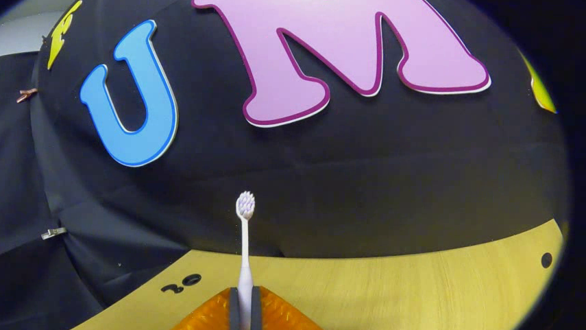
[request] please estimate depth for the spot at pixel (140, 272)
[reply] Its depth is about 547 millimetres.
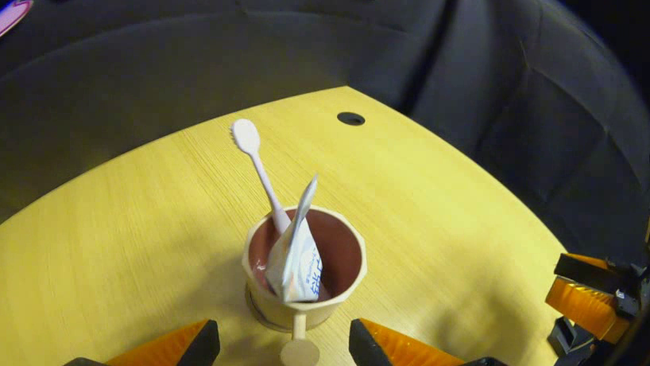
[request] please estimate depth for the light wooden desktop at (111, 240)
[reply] Its depth is about 228 millimetres.
